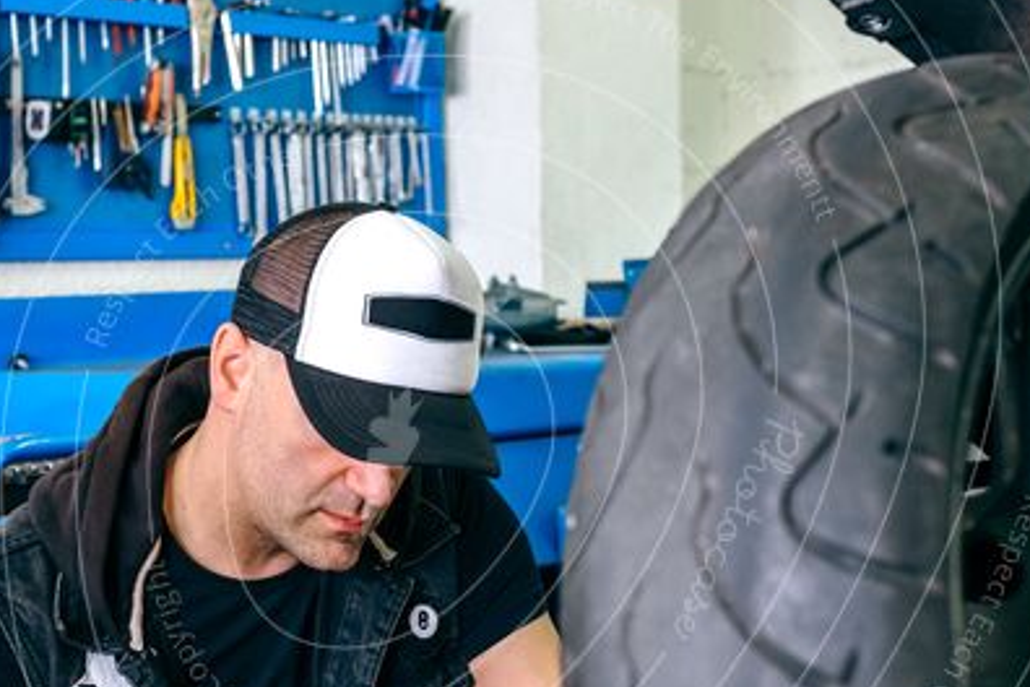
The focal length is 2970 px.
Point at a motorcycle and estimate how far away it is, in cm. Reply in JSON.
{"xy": [862, 503], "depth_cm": 174.2}
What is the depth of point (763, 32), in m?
5.879
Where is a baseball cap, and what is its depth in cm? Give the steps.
Location: (373, 334)
Edge pixels: (287, 219), (490, 474)
Apparent span = sqrt((490 - 287)^2 + (474 - 219)^2) = 326 px
Real span: about 27.8 cm
Distance from the camera = focal length * real span / apparent span = 2970 * 27.8 / 326 = 253.3 cm
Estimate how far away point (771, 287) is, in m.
1.796
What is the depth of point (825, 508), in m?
1.747
